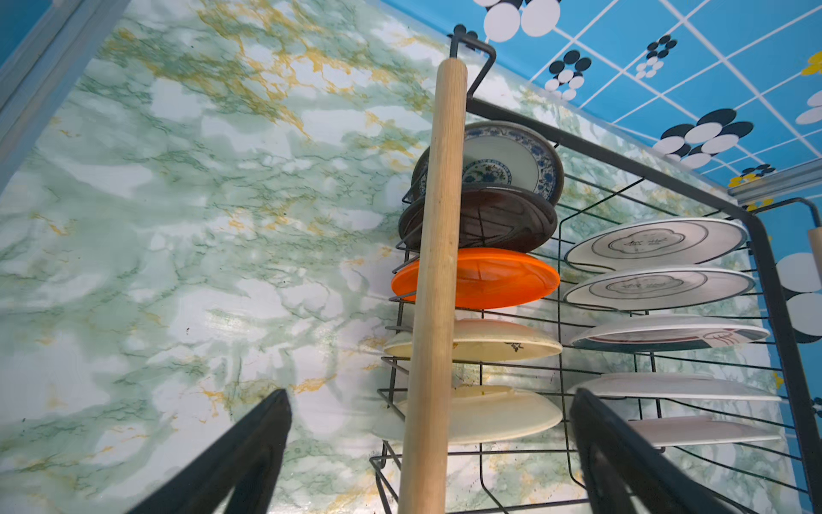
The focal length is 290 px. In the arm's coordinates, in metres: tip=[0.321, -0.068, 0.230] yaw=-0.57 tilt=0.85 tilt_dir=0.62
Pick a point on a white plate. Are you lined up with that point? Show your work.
White plate: pixel (677, 240)
Going straight down, the gripper lands at: (338, 359)
Error right in the picture ≈ 0.361 m
Error up in the picture ≈ 0.122 m
Picture right, in the arm's axes = (cos(yaw), sin(yaw)) = (cos(-0.57), sin(-0.57)) = (0.842, -0.540)
Picture up, in the arm's axes = (-sin(yaw), cos(yaw)) = (0.540, 0.842)
Move = error right · picture right + error up · picture up = 0.361 · (0.842, -0.540) + 0.122 · (0.540, 0.842) = (0.370, -0.092) m
Target = tip + move = (0.321, -0.068) + (0.370, -0.092) = (0.691, -0.160) m
Length of the move = √(0.370² + (-0.092)²) = 0.381 m
Lined up (within 0.02 m)? 0.381 ≥ 0.02, so no
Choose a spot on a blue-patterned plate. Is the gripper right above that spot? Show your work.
Blue-patterned plate: pixel (509, 156)
Going straight down, the gripper lands at: (338, 359)
Error right in the picture ≈ 0.121 m
Error up in the picture ≈ 0.169 m
Picture right, in the arm's axes = (cos(yaw), sin(yaw)) = (cos(-0.57), sin(-0.57)) = (0.842, -0.540)
Picture up, in the arm's axes = (-sin(yaw), cos(yaw)) = (0.540, 0.842)
Move = error right · picture right + error up · picture up = 0.121 · (0.842, -0.540) + 0.169 · (0.540, 0.842) = (0.193, 0.077) m
Target = tip + move = (0.321, -0.068) + (0.193, 0.077) = (0.514, 0.009) m
Length of the move = √(0.193² + 0.077²) = 0.208 m
Lined up (within 0.02 m)? 0.208 ≥ 0.02, so no
